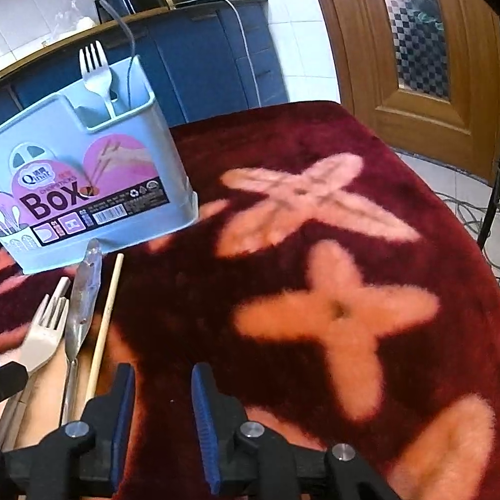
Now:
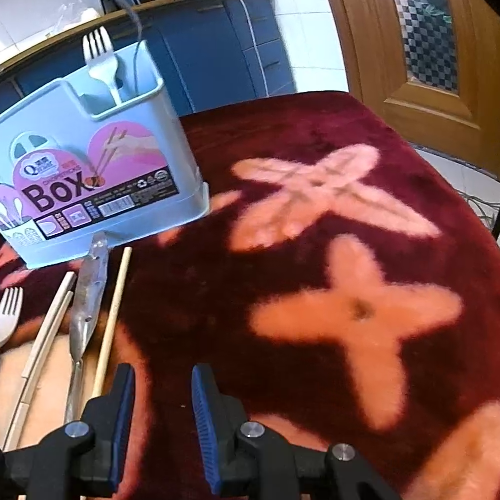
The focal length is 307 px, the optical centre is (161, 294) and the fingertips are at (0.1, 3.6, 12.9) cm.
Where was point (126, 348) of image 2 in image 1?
[119, 348]
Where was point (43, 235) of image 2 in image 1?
[39, 241]
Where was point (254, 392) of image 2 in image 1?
[241, 388]
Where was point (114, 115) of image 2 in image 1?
[108, 128]
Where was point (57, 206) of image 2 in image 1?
[53, 214]
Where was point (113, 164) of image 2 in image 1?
[106, 175]
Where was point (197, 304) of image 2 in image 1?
[186, 307]
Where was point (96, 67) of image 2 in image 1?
[91, 80]
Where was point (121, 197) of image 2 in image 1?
[114, 205]
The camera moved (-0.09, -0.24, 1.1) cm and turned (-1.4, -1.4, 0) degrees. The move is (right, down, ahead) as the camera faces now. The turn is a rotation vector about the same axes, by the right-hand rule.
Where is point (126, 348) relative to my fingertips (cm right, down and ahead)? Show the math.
Same point in image 1: (119, 348)
Lens distortion: small
With the camera's turn undone = (119, 348) rotated by (1.4, 1.4, 0) degrees = (127, 340)
Disparity in y = 340 - 348 = -8 px, too small to triangulate
Depth by eye: about 16.9 cm
Right of the camera = (x - centre x) * depth / focal length = (126 - 161) * 16.9 / 307 = -1.9 cm
Down from the camera = (y - centre y) * depth / focal length = (348 - 294) * 16.9 / 307 = 3.0 cm
From the fingertips = (right, down, depth) - fingertips = (-1.9, 3.0, 16.9) - (0.1, 3.6, 12.9) = (-2.0, -0.6, 4.0) cm
Between the fingers? no
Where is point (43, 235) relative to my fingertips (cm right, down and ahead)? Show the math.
Same point in image 1: (39, 241)
Lens distortion: small
With the camera's turn undone = (39, 241) rotated by (1.4, 1.4, 0) degrees = (47, 234)
Disparity in x = 47 - 43 = 4 px, too small to triangulate
Depth by eye: about 24.9 cm
Right of the camera: about -10.3 cm
Down from the camera: about -5.2 cm
From the fingertips = (right, down, depth) - fingertips = (-10.3, -5.2, 24.9) - (0.1, 3.6, 12.9) = (-10.4, -8.8, 12.0) cm
Between the fingers? no
